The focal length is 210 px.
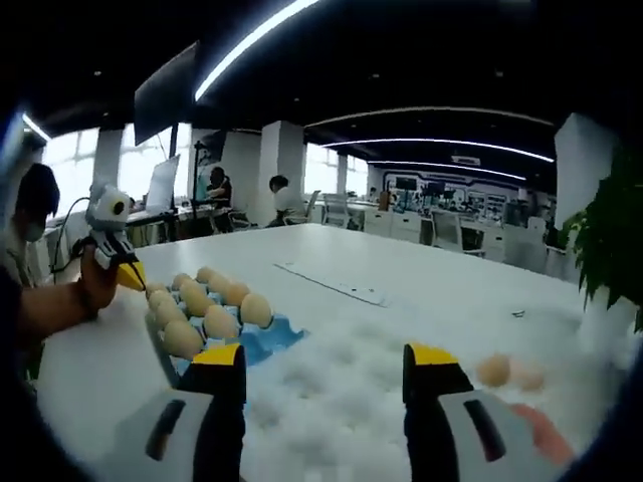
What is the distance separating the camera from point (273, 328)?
234 millimetres

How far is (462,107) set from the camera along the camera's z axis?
238.8 centimetres

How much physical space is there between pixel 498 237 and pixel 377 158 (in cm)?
487.9

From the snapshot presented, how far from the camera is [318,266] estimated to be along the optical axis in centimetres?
52.7

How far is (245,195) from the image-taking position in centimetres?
462.1

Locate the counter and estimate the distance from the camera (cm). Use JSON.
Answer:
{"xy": [403, 301], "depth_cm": 36.2}

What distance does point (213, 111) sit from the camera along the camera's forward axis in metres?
3.195

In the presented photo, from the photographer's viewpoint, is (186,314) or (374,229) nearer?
(186,314)

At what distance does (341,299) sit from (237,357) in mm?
283

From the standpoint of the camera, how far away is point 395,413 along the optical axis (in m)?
0.120

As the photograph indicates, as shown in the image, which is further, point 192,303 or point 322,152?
point 322,152

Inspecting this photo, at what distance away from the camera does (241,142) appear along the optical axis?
4.312 metres

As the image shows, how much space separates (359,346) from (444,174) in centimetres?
638.1

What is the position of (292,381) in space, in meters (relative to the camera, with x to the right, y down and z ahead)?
(-0.027, 0.110, 0.151)

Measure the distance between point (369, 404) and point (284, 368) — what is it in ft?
0.260

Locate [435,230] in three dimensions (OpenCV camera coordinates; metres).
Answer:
(1.156, -0.203, 1.996)

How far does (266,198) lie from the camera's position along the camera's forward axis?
438.2cm

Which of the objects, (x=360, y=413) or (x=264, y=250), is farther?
(x=264, y=250)

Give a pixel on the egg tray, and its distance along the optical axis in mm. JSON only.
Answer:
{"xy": [269, 341], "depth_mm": 209}
